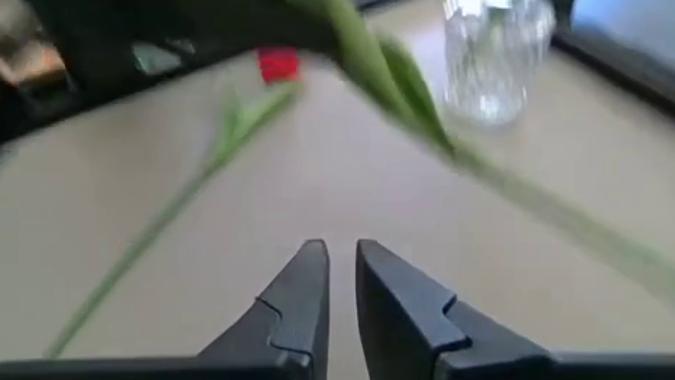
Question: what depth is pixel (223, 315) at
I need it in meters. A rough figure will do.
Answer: 0.27 m

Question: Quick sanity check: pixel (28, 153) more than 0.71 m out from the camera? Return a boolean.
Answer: False

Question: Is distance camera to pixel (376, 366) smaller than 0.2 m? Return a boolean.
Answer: True

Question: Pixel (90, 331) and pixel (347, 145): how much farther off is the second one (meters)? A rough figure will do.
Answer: 0.09 m

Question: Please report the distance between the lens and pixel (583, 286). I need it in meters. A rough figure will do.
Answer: 0.27 m

